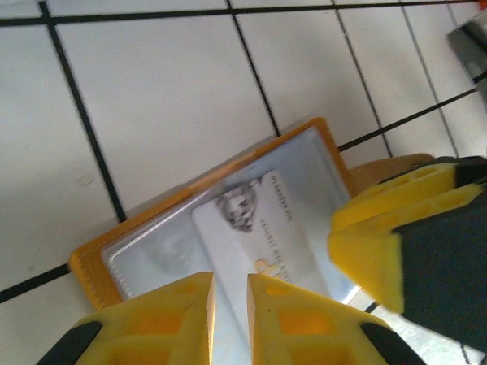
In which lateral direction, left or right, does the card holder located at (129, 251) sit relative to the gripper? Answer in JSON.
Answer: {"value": "left"}
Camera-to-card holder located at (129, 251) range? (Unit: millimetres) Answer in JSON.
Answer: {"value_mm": 128}
